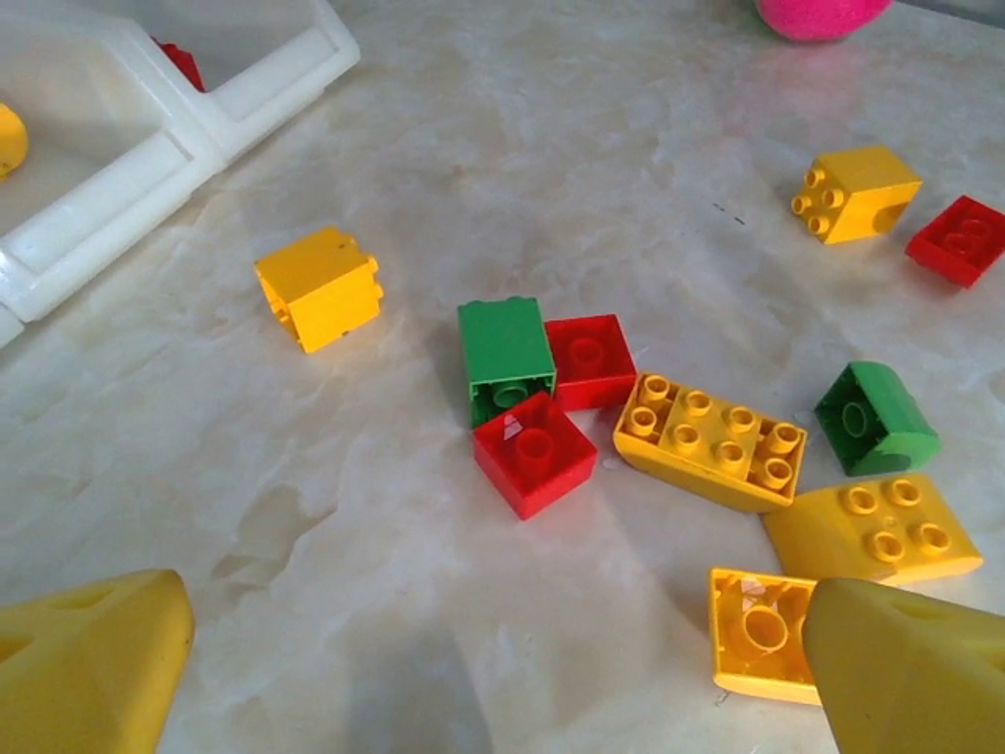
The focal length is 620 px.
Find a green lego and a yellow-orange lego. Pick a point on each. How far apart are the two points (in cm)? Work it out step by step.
Green lego: pixel (877, 431), depth ≈ 21.7 cm
Yellow-orange lego: pixel (702, 443), depth ≈ 21.8 cm
Offset across the image ≈ 6.2 cm
Depth offset = 21.8 - 21.7 = 0.1 cm
Distance = √(offset across the image² + depth offset²) = √(6.2² + 0.1²) = 6.2 cm
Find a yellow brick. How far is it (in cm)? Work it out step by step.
Position in the image: (756, 608)
Edge pixels: (764, 575), (764, 696)
Size in the image = 696 - 575 = 121 px
Actual size ≈ 3.4 cm
Distance from the camera = focal length × actual size / size in the image = 620 × 3.4 / 121 = 17.4 cm
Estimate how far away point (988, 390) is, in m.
0.255
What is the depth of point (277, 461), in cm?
23.6
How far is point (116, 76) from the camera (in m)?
0.281
